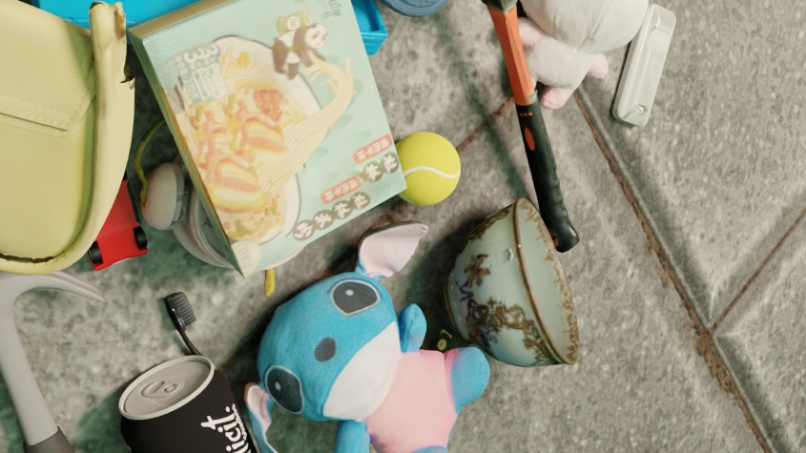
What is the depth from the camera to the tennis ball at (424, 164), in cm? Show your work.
Opposite edges: (427, 131), (427, 205)
True span across the line of sight ~ 6.6 cm
Span in the image = 205 - 131 = 74 px
Focal length ~ 880 px
Depth = focal length * true span / span in the image = 880 * 6.6 / 74 = 78.5 cm
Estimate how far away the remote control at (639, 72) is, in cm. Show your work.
Opposite edges: (660, 5), (627, 124)
True span across the line of sight ~ 13.5 cm
Span in the image = sqrt((660 - 627)**2 + (124 - 5)**2) = 123 px
Depth = focal length * true span / span in the image = 880 * 13.5 / 123 = 96.6 cm
